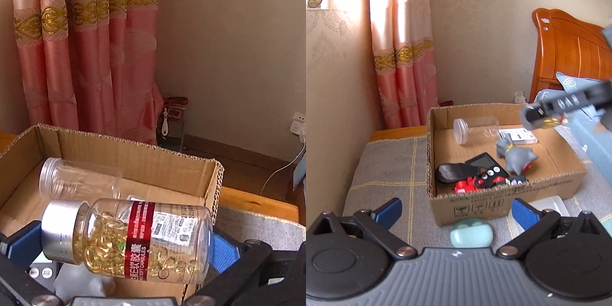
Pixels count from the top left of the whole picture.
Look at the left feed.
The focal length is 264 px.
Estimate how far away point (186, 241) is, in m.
0.112
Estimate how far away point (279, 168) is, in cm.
115.0
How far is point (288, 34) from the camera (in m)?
0.786
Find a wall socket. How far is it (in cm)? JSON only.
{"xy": [299, 126], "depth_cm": 97.8}
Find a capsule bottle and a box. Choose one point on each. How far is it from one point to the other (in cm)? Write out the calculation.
Capsule bottle: at (133, 241), depth: about 11.3 cm
Box: at (133, 156), depth: about 32.6 cm
Offset across the image: about 4.5 cm
Depth offset = 32.6 - 11.3 = 21.3 cm
Straight-line distance = sqrt(offset across the image^2 + depth offset^2) = sqrt(4.5^2 + 21.3^2) = 21.8 cm
